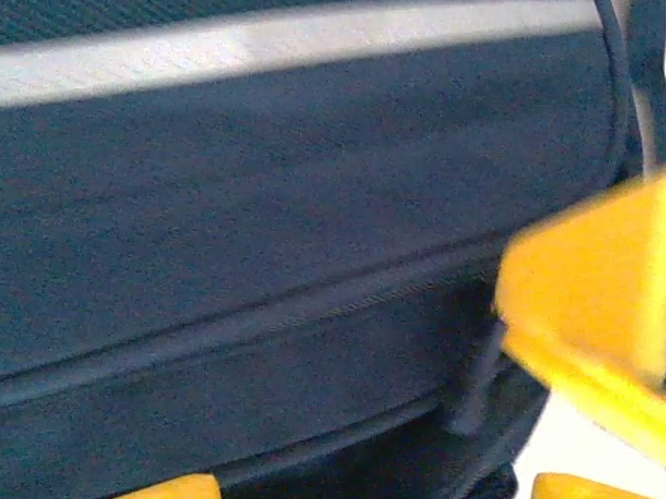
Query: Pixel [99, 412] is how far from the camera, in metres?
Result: Approximately 0.122 metres
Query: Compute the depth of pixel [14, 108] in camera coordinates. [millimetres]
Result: Approximately 114 millimetres
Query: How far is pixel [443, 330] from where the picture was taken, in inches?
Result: Approximately 6.0 inches
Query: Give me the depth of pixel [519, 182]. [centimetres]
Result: Approximately 16.0 centimetres
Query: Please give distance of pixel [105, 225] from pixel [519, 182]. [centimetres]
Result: Approximately 10.5 centimetres
